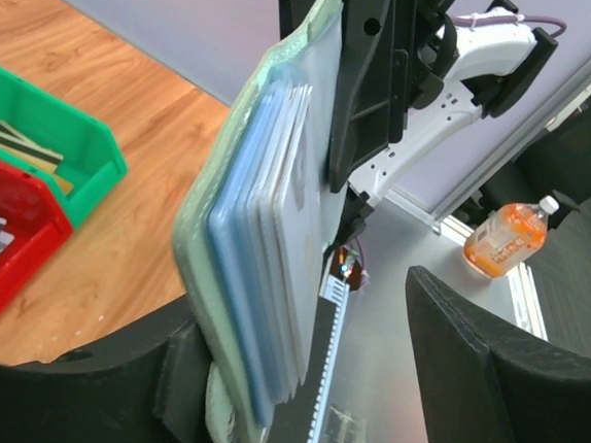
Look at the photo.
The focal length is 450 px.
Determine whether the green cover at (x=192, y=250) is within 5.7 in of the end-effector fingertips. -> yes
